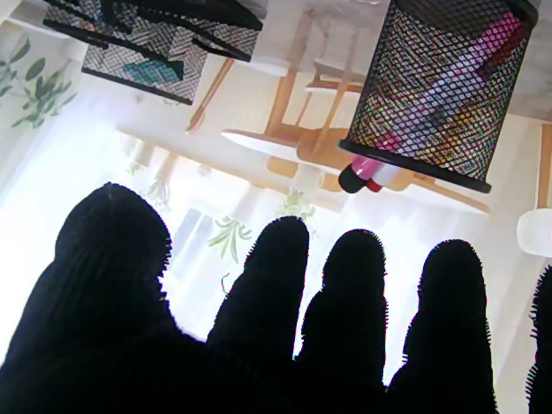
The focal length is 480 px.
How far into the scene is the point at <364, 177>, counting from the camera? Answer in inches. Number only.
11.8
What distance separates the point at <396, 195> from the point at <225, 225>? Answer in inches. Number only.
10.0
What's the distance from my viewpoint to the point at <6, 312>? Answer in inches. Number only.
34.9
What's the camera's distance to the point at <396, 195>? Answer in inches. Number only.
21.5
